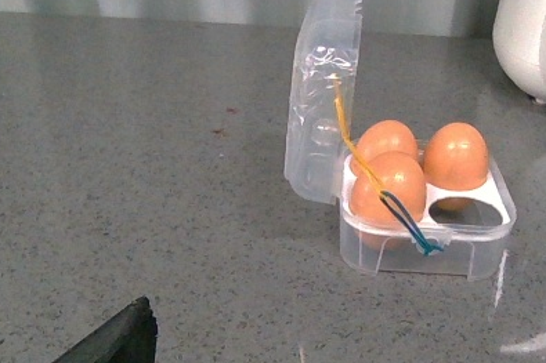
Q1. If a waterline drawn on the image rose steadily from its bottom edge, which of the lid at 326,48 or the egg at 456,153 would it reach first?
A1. the egg

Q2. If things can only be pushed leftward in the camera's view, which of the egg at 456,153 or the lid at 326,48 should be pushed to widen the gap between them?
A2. the lid

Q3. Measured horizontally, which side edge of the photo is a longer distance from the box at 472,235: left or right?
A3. left

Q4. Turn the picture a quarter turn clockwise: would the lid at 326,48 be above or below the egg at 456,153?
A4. above

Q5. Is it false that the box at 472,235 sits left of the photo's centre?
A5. yes

